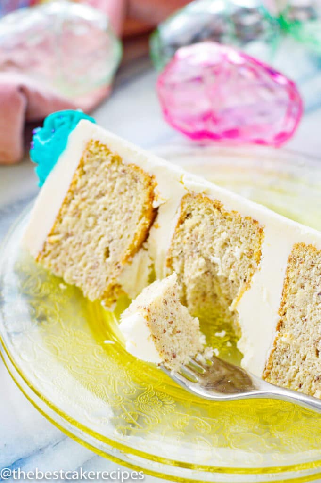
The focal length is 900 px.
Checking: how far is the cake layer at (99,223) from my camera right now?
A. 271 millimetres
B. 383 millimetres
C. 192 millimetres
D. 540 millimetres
B
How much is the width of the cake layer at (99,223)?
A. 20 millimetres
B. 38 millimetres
B
